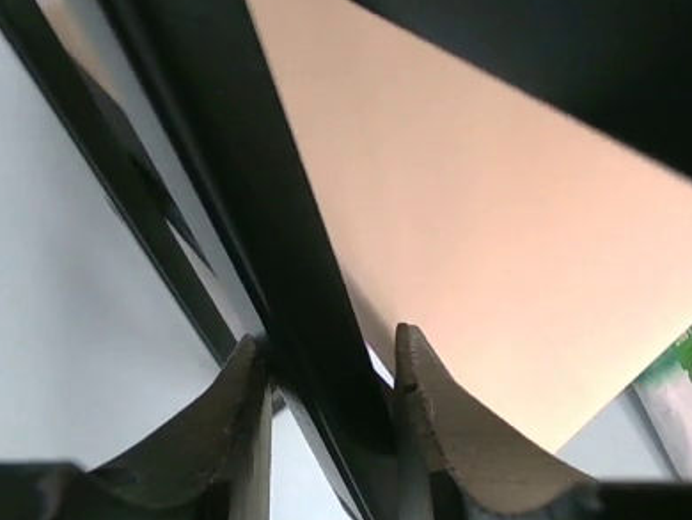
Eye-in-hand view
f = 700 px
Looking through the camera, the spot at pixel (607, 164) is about 179 mm away.
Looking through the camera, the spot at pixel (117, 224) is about 379 mm away.
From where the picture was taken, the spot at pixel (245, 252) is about 91 mm away.
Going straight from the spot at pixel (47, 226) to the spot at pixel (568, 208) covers 292 mm.
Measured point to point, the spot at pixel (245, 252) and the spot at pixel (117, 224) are 309 mm apart.
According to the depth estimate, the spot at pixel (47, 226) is 371 mm from the camera.
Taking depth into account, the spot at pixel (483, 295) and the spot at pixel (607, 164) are 49 mm apart.
